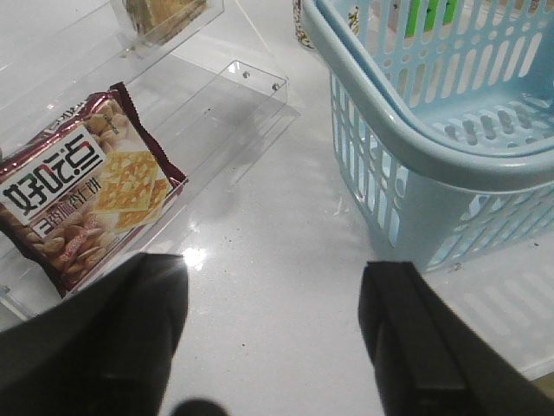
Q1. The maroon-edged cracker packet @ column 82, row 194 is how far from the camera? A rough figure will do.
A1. about 34 cm

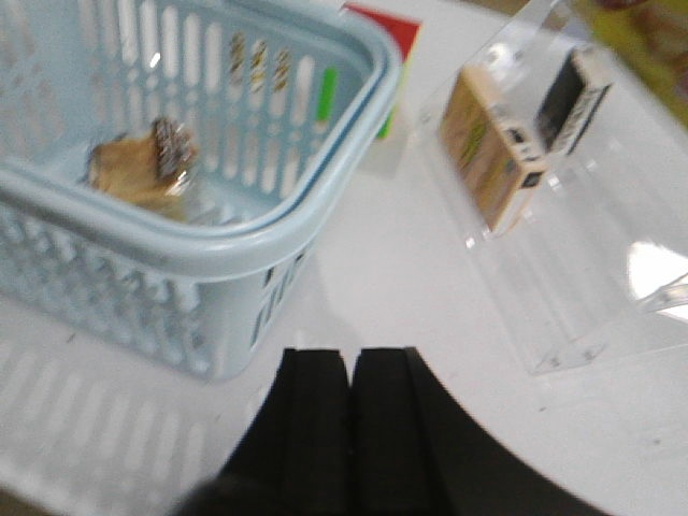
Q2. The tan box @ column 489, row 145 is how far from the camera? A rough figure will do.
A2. about 50 cm

